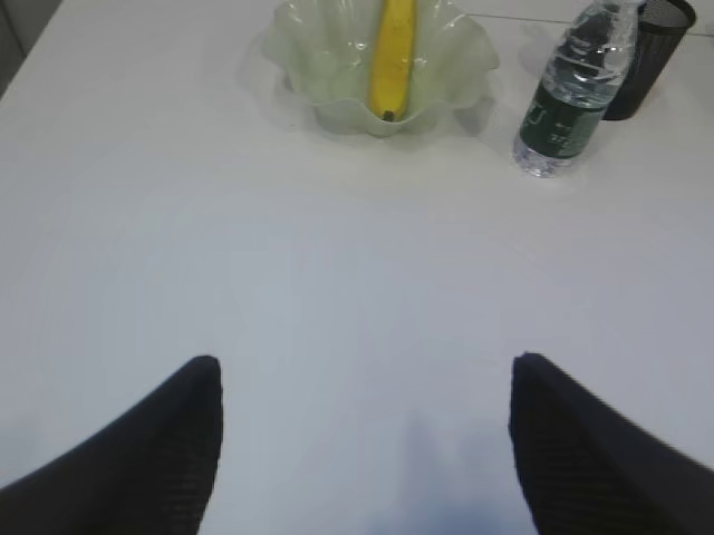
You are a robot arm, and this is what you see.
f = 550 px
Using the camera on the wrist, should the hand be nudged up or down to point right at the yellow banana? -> up
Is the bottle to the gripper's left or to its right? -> right
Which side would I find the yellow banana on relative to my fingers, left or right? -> right
